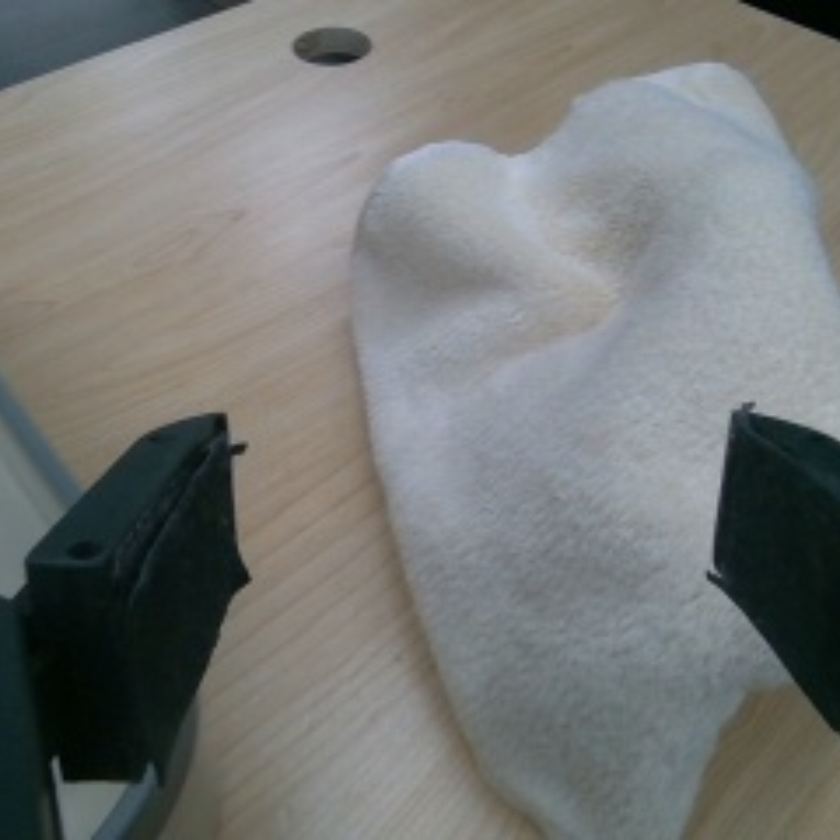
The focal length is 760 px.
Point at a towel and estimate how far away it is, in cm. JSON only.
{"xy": [635, 435], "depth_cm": 19.9}
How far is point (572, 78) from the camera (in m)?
0.44
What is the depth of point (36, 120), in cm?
41.7
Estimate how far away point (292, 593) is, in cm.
24.6
